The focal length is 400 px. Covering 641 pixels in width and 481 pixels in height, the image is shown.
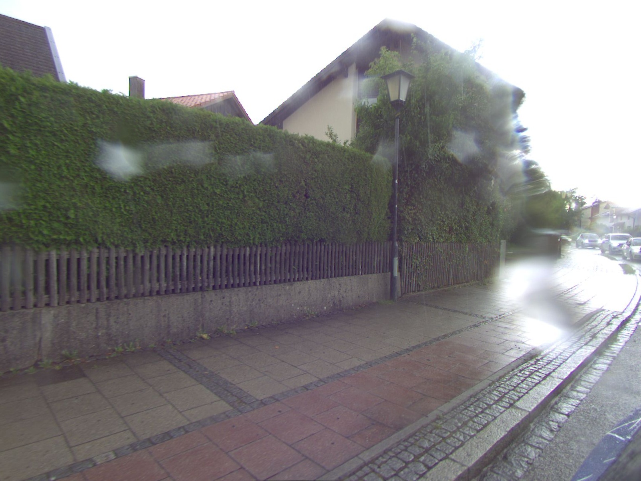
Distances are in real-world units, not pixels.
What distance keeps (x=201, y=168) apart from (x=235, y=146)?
22.2 inches

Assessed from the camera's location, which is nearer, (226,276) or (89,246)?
(89,246)

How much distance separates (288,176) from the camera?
5.61 metres

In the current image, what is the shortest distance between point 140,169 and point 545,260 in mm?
17264

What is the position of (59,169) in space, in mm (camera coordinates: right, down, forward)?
(-2451, -643, 3611)

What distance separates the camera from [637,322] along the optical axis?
7266 millimetres

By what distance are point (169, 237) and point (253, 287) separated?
4.39 ft

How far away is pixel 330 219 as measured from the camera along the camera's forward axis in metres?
6.25

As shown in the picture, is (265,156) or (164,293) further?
(265,156)

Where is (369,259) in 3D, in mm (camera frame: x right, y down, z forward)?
(878, 322, 7258)

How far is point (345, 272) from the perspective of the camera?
6.71 meters

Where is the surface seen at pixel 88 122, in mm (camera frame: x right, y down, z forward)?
(-2297, -1129, 3813)

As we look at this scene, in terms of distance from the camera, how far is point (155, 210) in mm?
4284

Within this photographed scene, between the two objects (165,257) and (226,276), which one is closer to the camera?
(165,257)

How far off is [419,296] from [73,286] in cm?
610

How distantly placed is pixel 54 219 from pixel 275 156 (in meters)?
2.81

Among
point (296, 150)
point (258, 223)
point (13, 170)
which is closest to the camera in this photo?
point (13, 170)

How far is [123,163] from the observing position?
4.04 m

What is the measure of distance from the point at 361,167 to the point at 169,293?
147 inches

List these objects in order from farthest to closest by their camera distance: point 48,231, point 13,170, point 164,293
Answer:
point 164,293
point 48,231
point 13,170

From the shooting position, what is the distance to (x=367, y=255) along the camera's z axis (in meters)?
7.16

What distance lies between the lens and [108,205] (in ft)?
13.0

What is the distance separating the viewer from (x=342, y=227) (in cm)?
650
